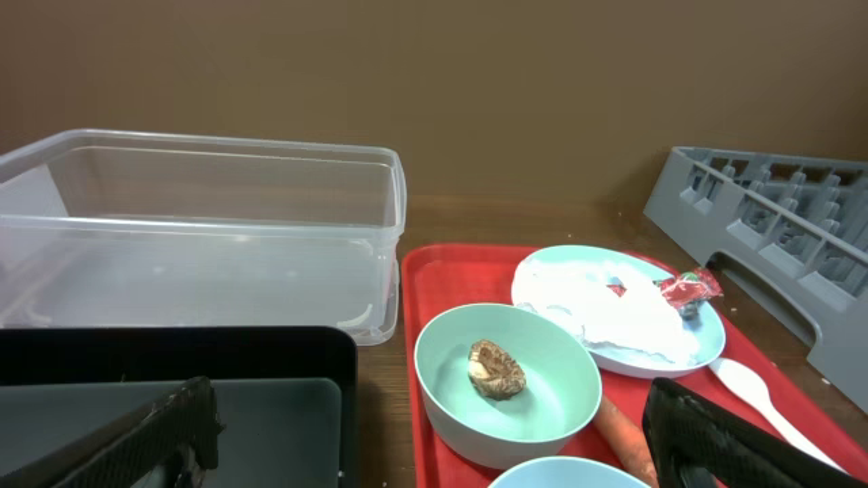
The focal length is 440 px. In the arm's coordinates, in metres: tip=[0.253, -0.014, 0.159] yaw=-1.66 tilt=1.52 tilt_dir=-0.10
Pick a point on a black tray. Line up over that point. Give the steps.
Black tray: pixel (58, 357)
Going straight down, the gripper lands: below the image
Gap right in the image ≈ -0.228 m
Gap up in the image ≈ 0.143 m
Image right, in the arm's axes = (cos(yaw), sin(yaw)) = (cos(-1.66), sin(-1.66)) = (-0.089, -0.996)
Image up, in the arm's axes = (-sin(yaw), cos(yaw)) = (0.996, -0.089)
Move = gap right * image right + gap up * image up = -0.228 * (-0.089, -0.996) + 0.143 * (0.996, -0.089) = (0.163, 0.214) m
Goal = tip + move = (0.253, -0.014) + (0.163, 0.214) = (0.416, 0.200) m
Length of the move = sqrt(0.163^2 + 0.214^2) = 0.269 m
Lined up before the move (within 0.02 m)? 0.269 >= 0.02, so no
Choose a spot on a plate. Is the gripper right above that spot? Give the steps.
Plate: pixel (634, 363)
Going straight down, the gripper lands: below the image
Gap right in the image ≈ 0.183 m
Gap up in the image ≈ 0.200 m
Image right, in the arm's axes = (cos(yaw), sin(yaw)) = (cos(-1.66), sin(-1.66)) = (-0.089, -0.996)
Image up, in the arm's axes = (-sin(yaw), cos(yaw)) = (0.996, -0.089)
Move = gap right * image right + gap up * image up = 0.183 * (-0.089, -0.996) + 0.200 * (0.996, -0.089) = (0.183, -0.200) m
Goal = tip + move = (0.253, -0.014) + (0.183, -0.200) = (0.436, -0.214) m
Length of the move = sqrt(0.183^2 + (-0.200)^2) = 0.271 m
Lined up (within 0.02 m)? 0.271 >= 0.02, so no
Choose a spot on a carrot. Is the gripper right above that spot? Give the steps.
Carrot: pixel (621, 434)
Going straight down, the gripper lands: below the image
Gap right in the image ≈ 0.137 m
Gap up in the image ≈ 0.118 m
Image right, in the arm's axes = (cos(yaw), sin(yaw)) = (cos(-1.66), sin(-1.66)) = (-0.089, -0.996)
Image up, in the arm's axes = (-sin(yaw), cos(yaw)) = (0.996, -0.089)
Move = gap right * image right + gap up * image up = 0.137 * (-0.089, -0.996) + 0.118 * (0.996, -0.089) = (0.105, -0.147) m
Goal = tip + move = (0.253, -0.014) + (0.105, -0.147) = (0.358, -0.161) m
Length of the move = sqrt(0.105^2 + (-0.147)^2) = 0.181 m
Lined up (within 0.02 m)? 0.181 >= 0.02, so no
